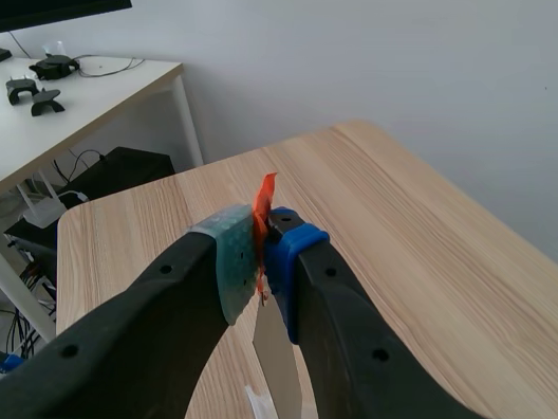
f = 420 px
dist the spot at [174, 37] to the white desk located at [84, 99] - 31.9 centimeters
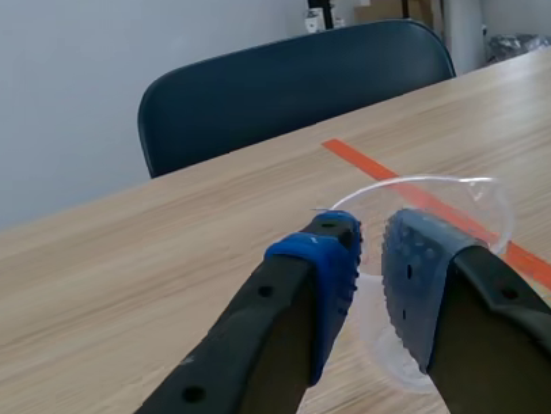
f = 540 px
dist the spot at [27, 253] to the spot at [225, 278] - 22.3 centimeters
